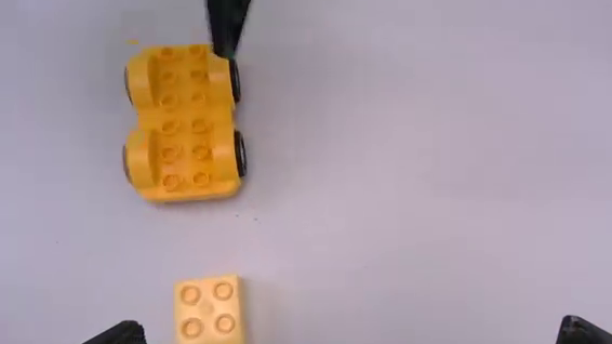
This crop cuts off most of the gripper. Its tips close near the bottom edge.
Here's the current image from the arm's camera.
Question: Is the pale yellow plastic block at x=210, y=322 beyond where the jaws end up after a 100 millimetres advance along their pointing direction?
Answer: No

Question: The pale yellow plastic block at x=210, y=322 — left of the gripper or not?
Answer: Yes

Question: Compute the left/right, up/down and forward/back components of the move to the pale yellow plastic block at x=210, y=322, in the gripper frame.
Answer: 68 millimetres to the left, then 76 millimetres down, then 86 millimetres forward

